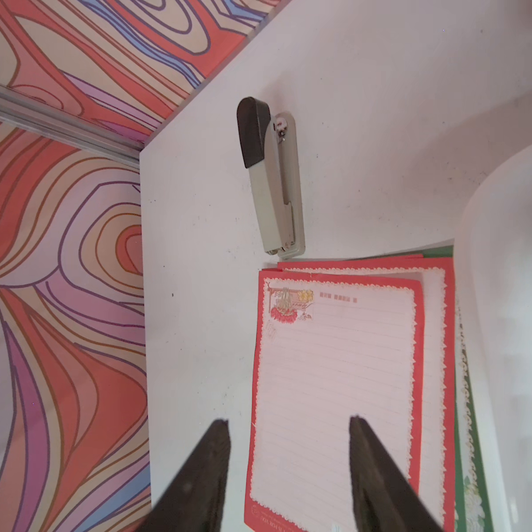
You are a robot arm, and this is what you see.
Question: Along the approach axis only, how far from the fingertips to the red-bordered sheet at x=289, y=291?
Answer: 21.4 centimeters

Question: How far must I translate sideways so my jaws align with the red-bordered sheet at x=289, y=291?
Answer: left: 0.5 centimeters

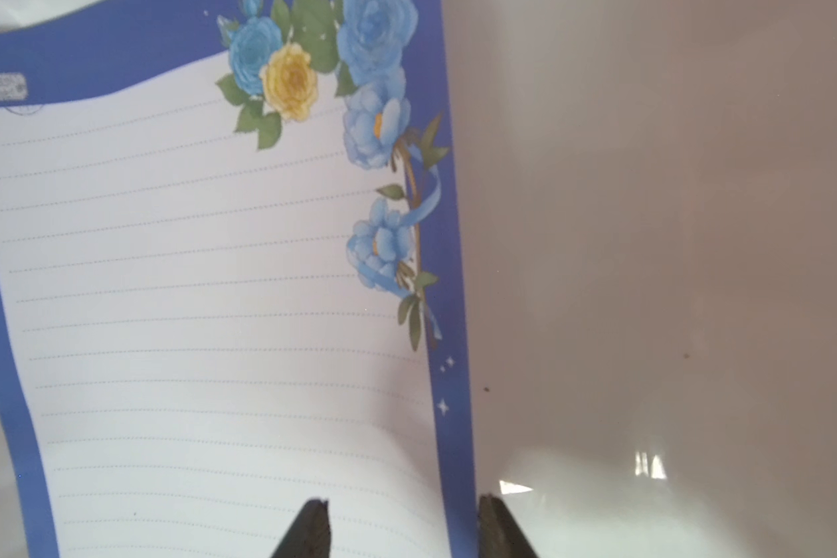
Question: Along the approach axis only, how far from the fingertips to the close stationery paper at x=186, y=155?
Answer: 6.1 centimeters

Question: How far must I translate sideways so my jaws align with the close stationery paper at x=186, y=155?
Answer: left: 6.2 centimeters

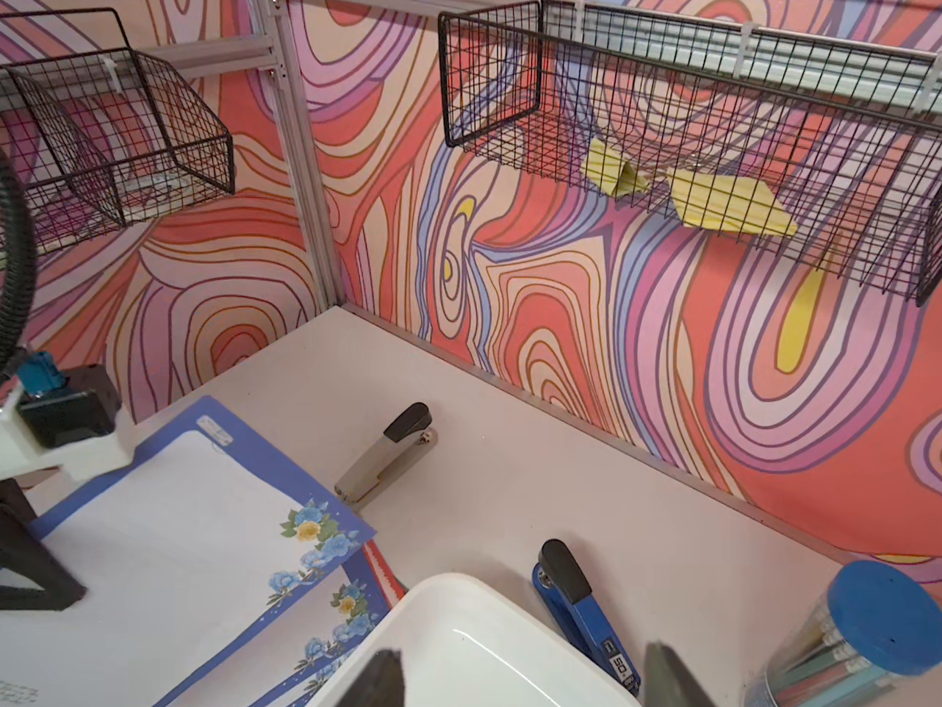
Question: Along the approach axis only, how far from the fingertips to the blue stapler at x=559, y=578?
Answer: 30.5 centimeters

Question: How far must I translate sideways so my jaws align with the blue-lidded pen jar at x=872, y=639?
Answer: right: 21.9 centimeters

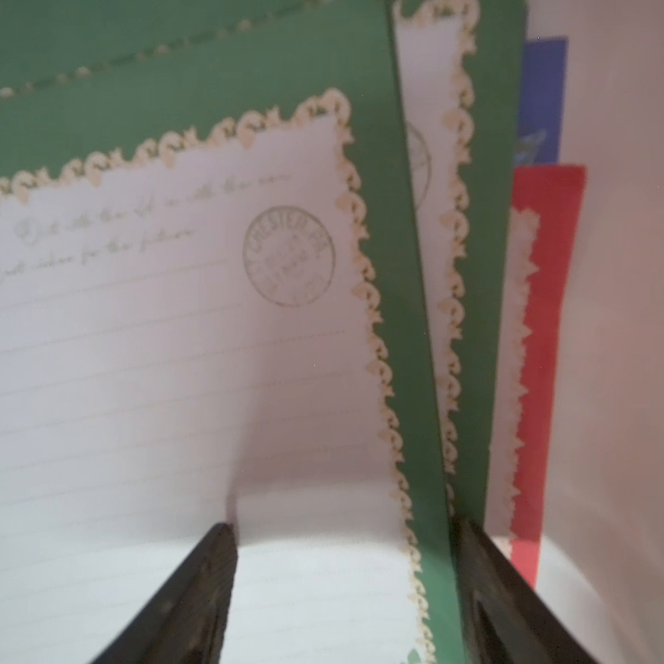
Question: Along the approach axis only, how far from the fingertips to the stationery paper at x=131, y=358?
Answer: 1.2 centimeters

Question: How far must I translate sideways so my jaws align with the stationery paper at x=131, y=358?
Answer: left: 5.1 centimeters

